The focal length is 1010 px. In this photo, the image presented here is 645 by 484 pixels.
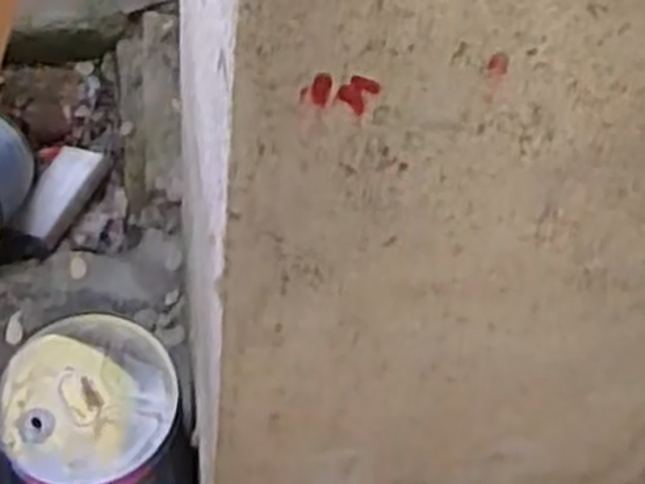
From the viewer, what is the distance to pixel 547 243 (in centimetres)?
74.6

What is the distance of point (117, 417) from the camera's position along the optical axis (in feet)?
4.570

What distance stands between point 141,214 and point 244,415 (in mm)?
1053

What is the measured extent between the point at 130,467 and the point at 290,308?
2.246 feet

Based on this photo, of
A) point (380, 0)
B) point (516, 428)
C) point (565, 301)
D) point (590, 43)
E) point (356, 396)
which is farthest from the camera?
point (516, 428)

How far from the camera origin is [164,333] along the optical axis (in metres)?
1.803

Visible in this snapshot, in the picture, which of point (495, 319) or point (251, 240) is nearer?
point (251, 240)

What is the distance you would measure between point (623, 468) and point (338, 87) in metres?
0.830

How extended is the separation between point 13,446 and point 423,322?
0.761 m

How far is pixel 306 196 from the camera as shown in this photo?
650 millimetres

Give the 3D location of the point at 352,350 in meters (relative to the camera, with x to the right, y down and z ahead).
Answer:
(0.024, 0.090, 0.868)

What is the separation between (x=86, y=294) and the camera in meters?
1.835

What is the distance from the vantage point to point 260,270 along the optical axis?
2.389 ft

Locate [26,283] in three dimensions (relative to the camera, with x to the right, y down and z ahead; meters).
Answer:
(-0.547, 0.080, 1.838)

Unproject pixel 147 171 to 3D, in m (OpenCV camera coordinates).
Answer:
(-0.354, -0.143, 2.018)

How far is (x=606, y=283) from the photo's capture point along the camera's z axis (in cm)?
81.7

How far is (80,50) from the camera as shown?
2.119 meters

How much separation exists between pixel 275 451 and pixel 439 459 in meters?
0.211

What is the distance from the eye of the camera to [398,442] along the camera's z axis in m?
1.069

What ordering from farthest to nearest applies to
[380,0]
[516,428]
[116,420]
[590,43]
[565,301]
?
[116,420] > [516,428] > [565,301] > [590,43] > [380,0]

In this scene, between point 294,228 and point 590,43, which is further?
point 294,228

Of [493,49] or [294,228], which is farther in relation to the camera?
[294,228]

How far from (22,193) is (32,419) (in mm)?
751
